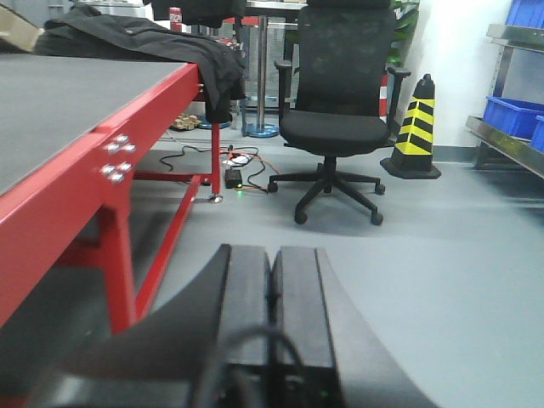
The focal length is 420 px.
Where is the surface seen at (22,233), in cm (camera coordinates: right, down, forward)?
(-24.2, 4.9, 42.7)

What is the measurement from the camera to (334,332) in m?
0.084

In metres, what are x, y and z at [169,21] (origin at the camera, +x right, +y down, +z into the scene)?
(-0.445, -0.790, 2.037)

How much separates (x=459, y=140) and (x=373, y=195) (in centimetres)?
86.2

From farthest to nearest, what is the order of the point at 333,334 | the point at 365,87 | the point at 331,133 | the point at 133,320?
the point at 365,87
the point at 331,133
the point at 133,320
the point at 333,334

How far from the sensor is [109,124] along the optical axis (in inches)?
28.39

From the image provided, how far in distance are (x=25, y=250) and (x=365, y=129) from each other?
1.639m

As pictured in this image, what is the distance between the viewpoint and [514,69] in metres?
2.569

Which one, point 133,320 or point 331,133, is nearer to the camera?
point 133,320

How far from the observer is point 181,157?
2701mm

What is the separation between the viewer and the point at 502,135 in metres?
2.266

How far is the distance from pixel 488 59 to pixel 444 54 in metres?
0.264

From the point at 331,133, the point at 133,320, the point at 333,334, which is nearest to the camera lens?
the point at 333,334

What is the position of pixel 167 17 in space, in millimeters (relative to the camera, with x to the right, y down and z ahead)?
(-474, -839, 2108)

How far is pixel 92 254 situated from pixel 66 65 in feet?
2.266

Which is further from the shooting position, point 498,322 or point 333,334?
point 498,322

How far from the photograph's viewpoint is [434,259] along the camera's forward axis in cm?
174.7

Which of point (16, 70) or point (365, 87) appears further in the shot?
point (365, 87)

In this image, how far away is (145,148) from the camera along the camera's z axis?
2.749 ft

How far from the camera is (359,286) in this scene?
1.555 metres

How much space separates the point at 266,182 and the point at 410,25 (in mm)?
1588

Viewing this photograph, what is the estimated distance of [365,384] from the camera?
70 mm

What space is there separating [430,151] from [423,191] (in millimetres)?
300
